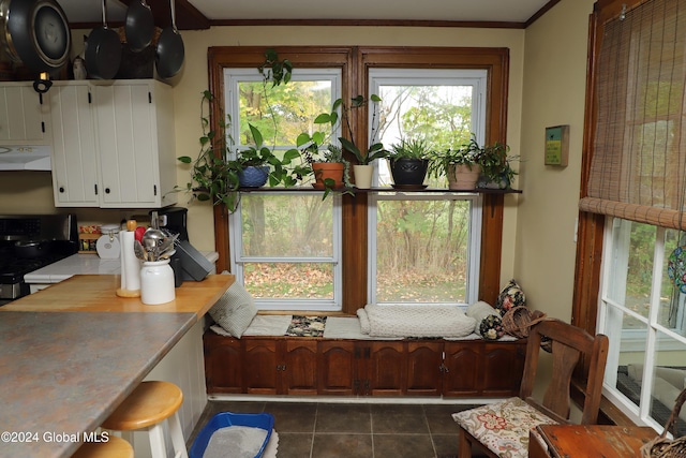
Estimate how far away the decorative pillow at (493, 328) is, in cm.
312.7
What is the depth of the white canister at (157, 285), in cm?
192.6
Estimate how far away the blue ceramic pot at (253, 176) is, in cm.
335.0
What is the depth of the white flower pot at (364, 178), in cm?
333.8
